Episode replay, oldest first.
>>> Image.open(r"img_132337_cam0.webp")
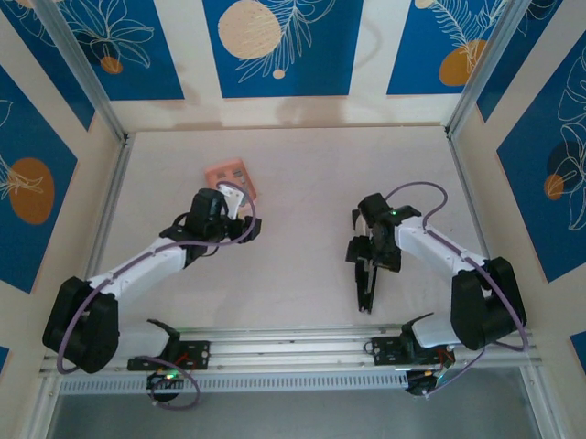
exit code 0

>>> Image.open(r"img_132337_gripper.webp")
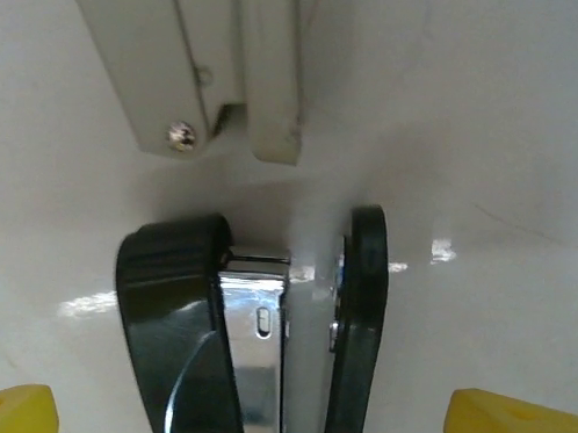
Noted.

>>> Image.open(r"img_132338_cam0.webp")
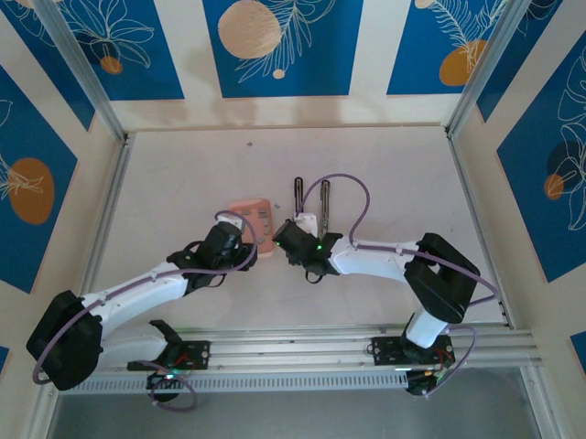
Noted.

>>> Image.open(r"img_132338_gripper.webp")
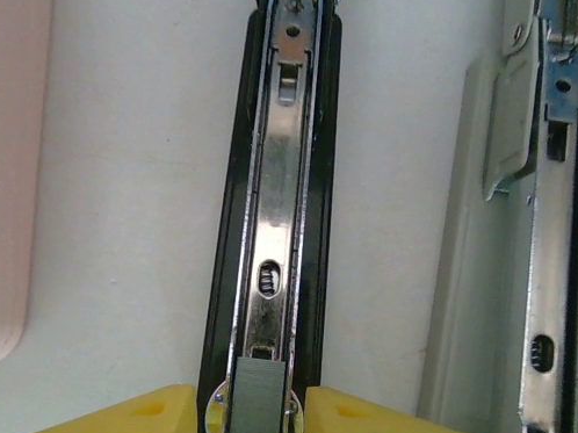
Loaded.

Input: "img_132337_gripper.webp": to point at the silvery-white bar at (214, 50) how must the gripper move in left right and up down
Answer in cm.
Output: Left by 0.7 centimeters and up by 6.7 centimeters.
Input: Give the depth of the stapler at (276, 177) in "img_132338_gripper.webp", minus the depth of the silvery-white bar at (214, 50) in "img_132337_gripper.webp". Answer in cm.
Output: 3.9 centimeters.
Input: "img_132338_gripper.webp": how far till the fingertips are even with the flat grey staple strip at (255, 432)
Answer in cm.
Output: 0.9 centimeters.
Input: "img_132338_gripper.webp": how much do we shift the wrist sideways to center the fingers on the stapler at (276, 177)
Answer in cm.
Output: Right by 0.7 centimeters.
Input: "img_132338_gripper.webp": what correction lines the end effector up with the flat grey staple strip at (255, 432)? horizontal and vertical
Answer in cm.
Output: Right by 0.1 centimeters and down by 1.7 centimeters.
